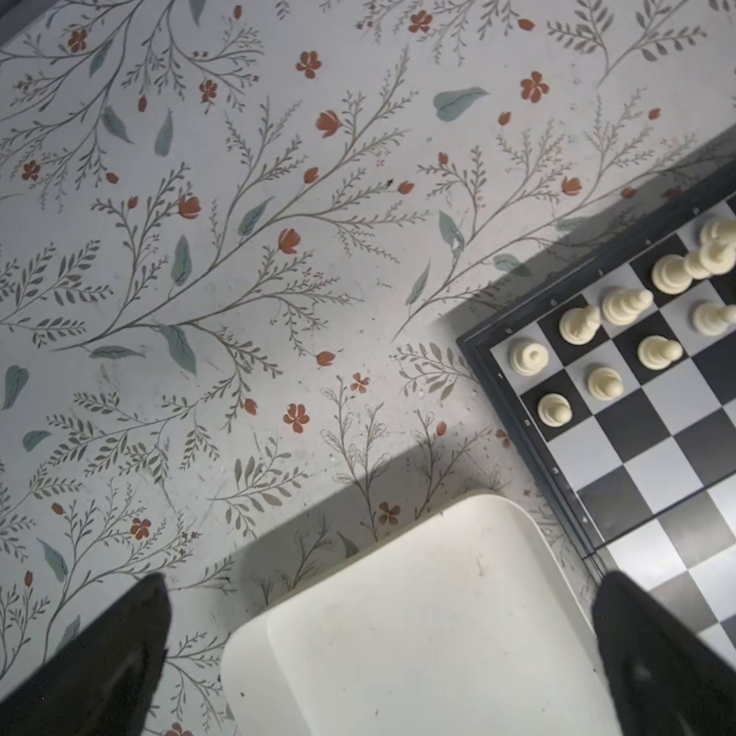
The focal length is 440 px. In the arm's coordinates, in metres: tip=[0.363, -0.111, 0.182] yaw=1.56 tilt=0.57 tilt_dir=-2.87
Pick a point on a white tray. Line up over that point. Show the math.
White tray: at (417, 631)
Where the gripper would land: (426, 465)
Gap right in the picture: about -0.007 m
Gap up in the picture: about -0.090 m
Picture right, in the arm's axes = (cos(yaw), sin(yaw)) = (cos(1.56), sin(1.56)) = (0.011, 1.000)
Picture up, in the arm's axes = (-sin(yaw), cos(yaw)) = (-1.000, 0.011)
Move = gap right * picture right + gap up * picture up = -0.007 * (0.011, 1.000) + (-0.090) * (-1.000, 0.011) = (0.090, -0.008) m
New position = tip + move = (0.363, -0.111) + (0.090, -0.008) = (0.453, -0.119) m
Distance to move = sqrt(0.090^2 + (-0.008)^2) = 0.090 m
Lined up before the move (within 0.02 m)? 0.090 >= 0.02, so no
